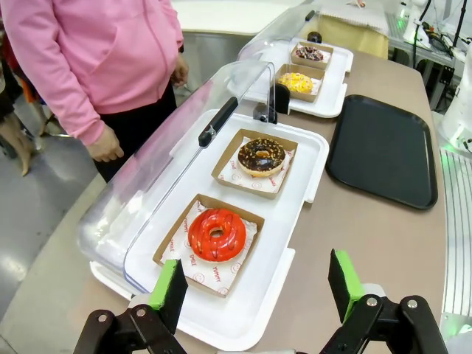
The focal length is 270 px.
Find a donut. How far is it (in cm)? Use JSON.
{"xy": [217, 232], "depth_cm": 42.9}
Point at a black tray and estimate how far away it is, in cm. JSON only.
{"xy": [380, 151], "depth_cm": 56.2}
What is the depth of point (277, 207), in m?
0.478
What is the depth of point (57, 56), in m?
0.474
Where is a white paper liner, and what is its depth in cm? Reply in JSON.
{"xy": [217, 276], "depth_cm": 40.3}
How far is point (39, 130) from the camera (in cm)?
221.0
